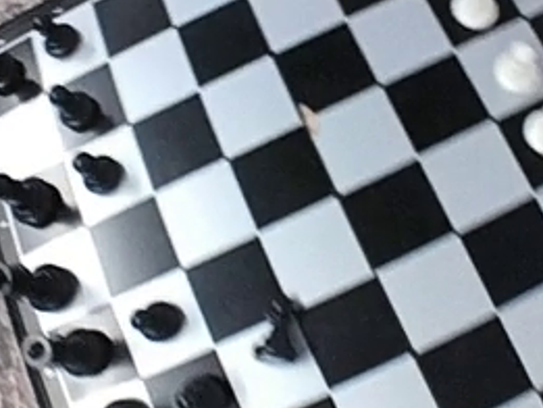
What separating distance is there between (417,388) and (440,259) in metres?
0.046

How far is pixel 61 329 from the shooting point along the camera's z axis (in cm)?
27.2

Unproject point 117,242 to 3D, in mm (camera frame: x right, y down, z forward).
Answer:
(-60, 16, 275)

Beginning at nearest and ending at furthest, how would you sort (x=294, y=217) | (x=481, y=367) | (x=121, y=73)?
(x=481, y=367)
(x=294, y=217)
(x=121, y=73)

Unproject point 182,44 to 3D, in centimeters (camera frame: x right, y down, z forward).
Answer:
(-3.7, -6.4, 28.7)

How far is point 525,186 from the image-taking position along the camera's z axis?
24.5 cm

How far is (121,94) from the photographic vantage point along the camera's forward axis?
11.34 inches

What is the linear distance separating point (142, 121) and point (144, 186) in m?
0.027

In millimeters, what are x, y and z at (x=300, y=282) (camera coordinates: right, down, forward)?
(10, 28, 256)

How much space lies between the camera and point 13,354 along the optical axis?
292 millimetres

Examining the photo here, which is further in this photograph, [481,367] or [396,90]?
[396,90]

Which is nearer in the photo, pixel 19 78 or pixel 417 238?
pixel 417 238

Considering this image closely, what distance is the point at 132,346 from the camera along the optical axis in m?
0.265

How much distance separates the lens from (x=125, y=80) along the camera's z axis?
11.38 inches

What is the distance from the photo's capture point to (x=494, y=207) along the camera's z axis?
24.7 centimetres

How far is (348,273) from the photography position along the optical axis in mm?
253

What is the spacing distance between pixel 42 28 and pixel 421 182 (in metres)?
0.165

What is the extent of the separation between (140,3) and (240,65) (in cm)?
5.7

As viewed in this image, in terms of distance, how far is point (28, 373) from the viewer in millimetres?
272

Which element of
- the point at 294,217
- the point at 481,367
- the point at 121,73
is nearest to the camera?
the point at 481,367

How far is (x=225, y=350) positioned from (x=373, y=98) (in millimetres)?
108

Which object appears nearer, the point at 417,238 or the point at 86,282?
the point at 417,238
